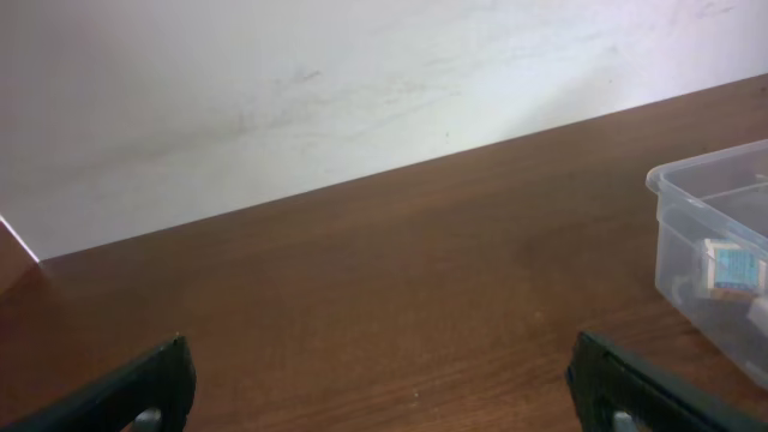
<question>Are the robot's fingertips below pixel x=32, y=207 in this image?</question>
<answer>yes</answer>
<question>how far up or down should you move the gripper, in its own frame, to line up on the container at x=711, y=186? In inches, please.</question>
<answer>down by 1.2 inches</answer>
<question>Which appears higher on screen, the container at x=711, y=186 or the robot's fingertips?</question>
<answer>the container at x=711, y=186</answer>
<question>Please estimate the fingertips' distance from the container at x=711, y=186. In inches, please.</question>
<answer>11.9 inches</answer>
